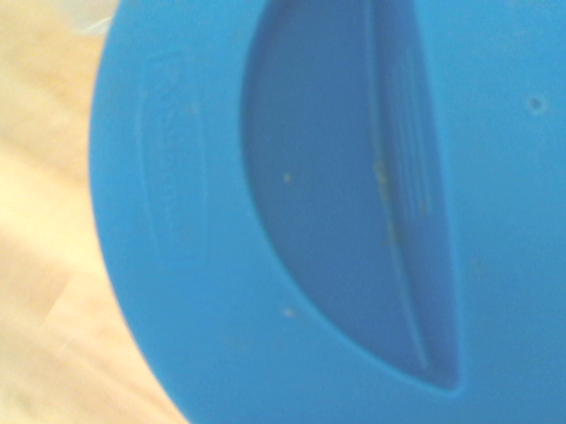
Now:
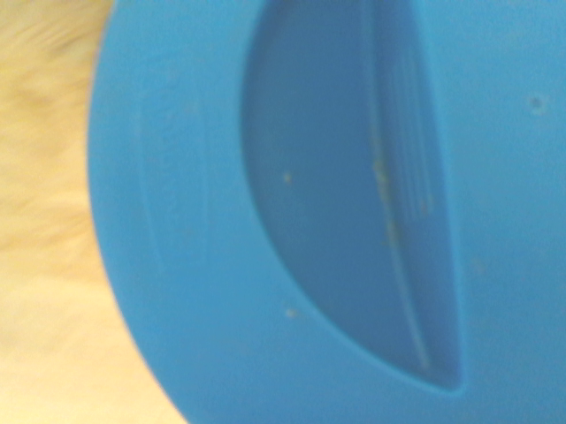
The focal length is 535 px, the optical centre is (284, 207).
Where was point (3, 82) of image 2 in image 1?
out of view
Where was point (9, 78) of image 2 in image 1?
out of view
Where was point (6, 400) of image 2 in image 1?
[65, 260]
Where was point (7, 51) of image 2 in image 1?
out of view
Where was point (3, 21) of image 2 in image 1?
out of view
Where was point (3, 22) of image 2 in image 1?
out of view
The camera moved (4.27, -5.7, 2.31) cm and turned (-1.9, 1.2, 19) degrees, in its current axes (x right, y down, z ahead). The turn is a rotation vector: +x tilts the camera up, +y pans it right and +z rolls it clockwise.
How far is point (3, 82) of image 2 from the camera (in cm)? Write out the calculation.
In image 1: out of view, so can't triangulate
Depth ≈ 38.6 cm
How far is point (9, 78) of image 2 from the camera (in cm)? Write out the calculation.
In image 1: out of view, so can't triangulate
Depth ≈ 38.5 cm
